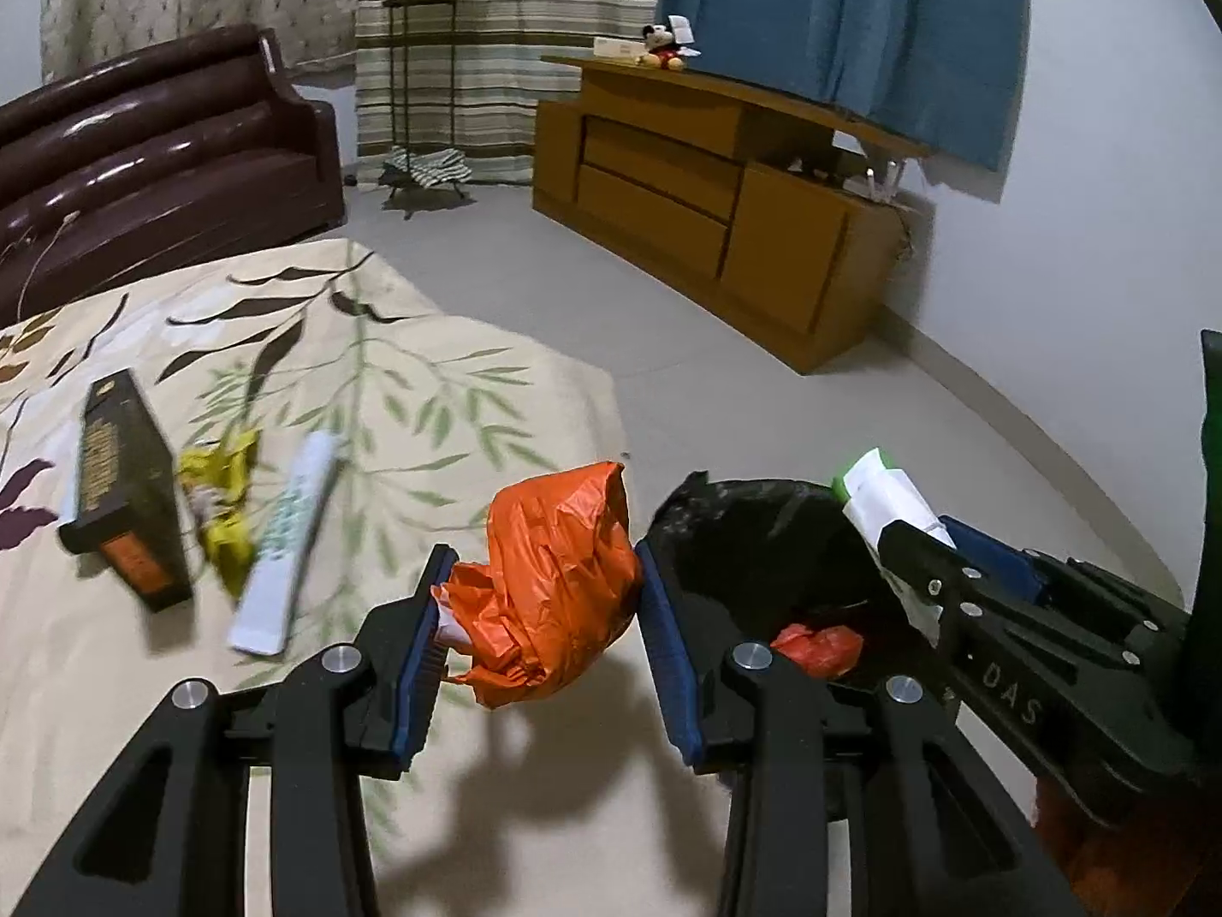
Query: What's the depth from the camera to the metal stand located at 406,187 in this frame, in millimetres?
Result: It's roughly 2004 mm from the lens.
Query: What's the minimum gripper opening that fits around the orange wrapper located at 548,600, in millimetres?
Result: 39 mm, roughly.
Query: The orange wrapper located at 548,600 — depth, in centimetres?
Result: Somewhere near 9.5 cm.
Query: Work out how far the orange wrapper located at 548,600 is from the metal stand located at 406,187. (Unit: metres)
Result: They're about 2.258 m apart.
